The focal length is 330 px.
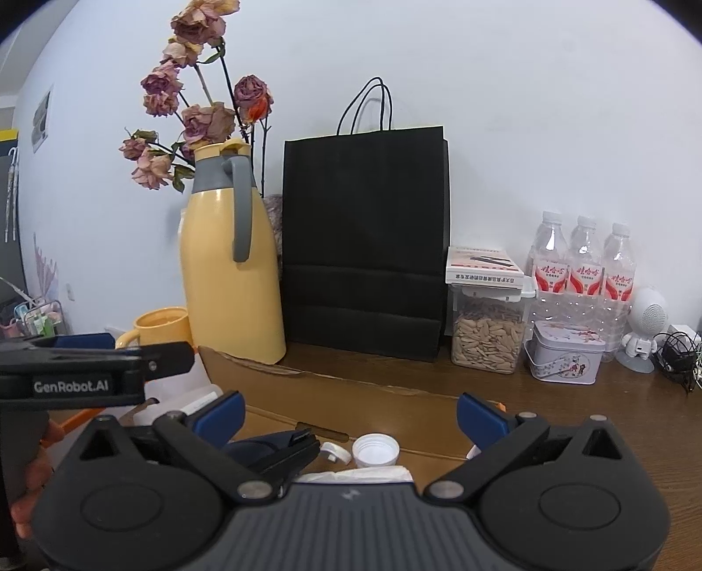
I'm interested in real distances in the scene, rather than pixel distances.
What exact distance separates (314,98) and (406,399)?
541mm

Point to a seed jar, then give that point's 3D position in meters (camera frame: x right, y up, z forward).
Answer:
(487,338), at (0.181, -0.028, 0.410)

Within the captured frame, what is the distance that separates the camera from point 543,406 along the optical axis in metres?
0.338

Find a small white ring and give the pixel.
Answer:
(335, 452)

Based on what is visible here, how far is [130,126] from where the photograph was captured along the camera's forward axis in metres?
0.687

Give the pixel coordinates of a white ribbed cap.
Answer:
[376, 450]

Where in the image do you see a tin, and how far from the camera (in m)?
(563, 353), 0.369 m

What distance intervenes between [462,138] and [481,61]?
0.152 m

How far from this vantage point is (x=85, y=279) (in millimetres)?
1008

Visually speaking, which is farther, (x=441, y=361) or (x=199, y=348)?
(x=441, y=361)

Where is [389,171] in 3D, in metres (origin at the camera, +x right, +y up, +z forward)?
(0.050, 0.195, 0.407)

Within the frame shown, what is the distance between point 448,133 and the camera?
1.486ft

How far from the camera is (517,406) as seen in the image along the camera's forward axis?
1.130ft

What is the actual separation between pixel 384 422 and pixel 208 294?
0.270 meters

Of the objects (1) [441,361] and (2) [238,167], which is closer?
(2) [238,167]

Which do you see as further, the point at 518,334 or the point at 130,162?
the point at 130,162

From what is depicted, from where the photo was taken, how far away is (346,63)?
45.9cm

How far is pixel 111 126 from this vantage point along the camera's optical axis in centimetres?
71.5

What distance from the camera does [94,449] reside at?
0.200 feet

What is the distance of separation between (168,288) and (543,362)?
88.6 centimetres

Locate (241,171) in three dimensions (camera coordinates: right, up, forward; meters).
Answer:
(-0.123, 0.161, 0.322)
